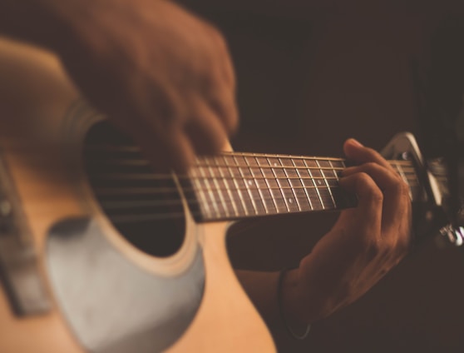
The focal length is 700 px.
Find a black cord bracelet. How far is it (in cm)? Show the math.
Pixel: (282, 309)
Opposite edges: (278, 274), (297, 339)
Span in pixels = sqrt((297 - 278)^2 + (339 - 274)^2) = 68 px
True span ≈ 6.8 cm
Distance from the camera = focal length * true span / span in pixels = 700 * 6.8 / 68 = 70.0 cm
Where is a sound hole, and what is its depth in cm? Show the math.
Pixel: (133, 191)
Opposite edges: (90, 130), (175, 251)
Span in pixels = sqrt((175 - 90)^2 + (251 - 130)^2) = 148 px
True span ≈ 10.5 cm
Distance from the camera = focal length * true span / span in pixels = 700 * 10.5 / 148 = 49.7 cm
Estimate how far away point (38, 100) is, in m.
0.442
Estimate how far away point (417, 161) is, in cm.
78.3
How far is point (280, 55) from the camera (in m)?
0.798
